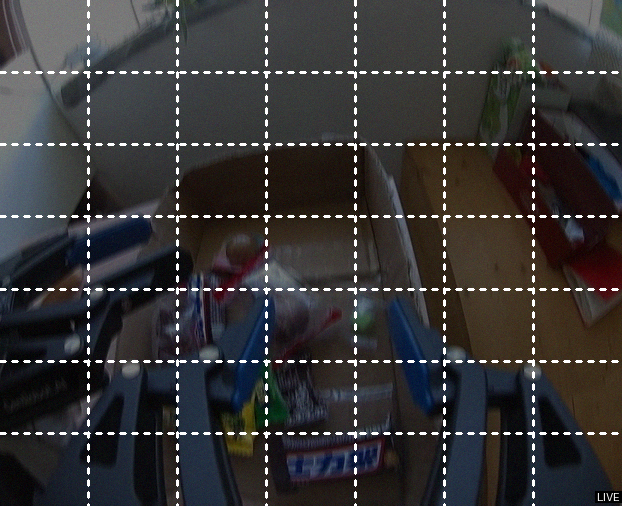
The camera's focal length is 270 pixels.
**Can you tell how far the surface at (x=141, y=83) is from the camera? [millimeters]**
about 465 mm

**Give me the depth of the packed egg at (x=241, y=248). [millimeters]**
about 208 mm

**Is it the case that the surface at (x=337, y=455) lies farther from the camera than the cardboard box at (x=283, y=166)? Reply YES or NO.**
NO

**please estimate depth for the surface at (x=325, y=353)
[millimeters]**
about 173 mm

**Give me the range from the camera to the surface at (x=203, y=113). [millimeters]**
about 563 mm

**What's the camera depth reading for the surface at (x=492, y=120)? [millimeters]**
about 512 mm

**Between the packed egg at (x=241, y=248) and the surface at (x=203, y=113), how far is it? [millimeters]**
about 525 mm

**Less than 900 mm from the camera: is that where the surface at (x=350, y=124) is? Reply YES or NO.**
YES

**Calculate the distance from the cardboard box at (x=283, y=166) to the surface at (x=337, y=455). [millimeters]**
about 207 mm

